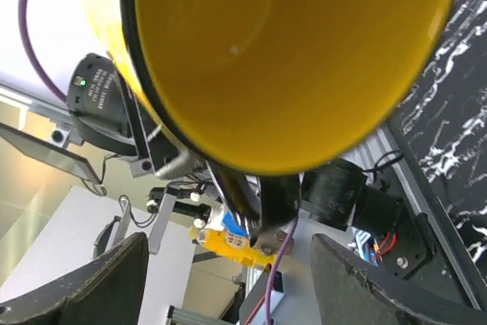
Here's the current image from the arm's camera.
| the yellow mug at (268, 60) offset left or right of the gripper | right 0.016 m |
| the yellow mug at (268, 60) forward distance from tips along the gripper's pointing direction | 0.047 m |
